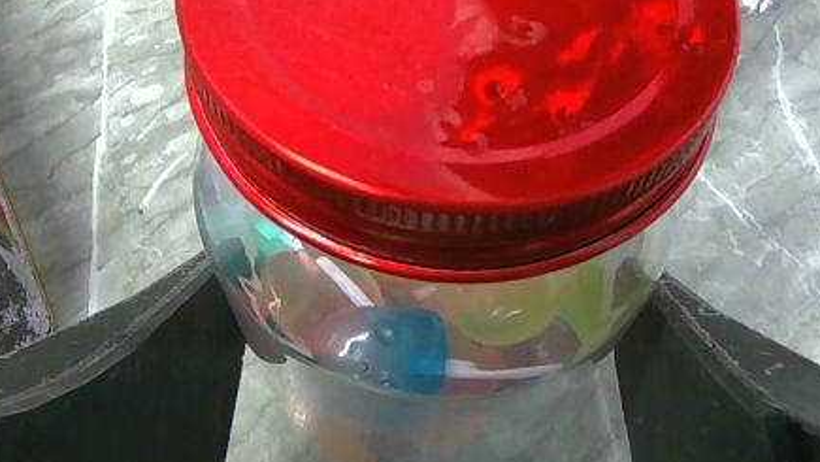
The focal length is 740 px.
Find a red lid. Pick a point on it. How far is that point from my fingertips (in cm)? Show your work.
Where the fingertips would meet: at (437, 266), depth ≈ 14.9 cm
Red lid: at (459, 23), depth ≈ 7.7 cm
Forward = object depth - fingertip depth = 7.7 - 14.9 = -7.2 cm
Right of the fingertips ≈ 0.5 cm
Down from the fingertips ≈ -3.4 cm
Total distance = √(forward² + right² + down²) = √((-7.2)² + 0.5² + (-3.4)²) = 8.0 cm
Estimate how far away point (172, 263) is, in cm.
19.6
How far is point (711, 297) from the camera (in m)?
0.208
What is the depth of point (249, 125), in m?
0.068
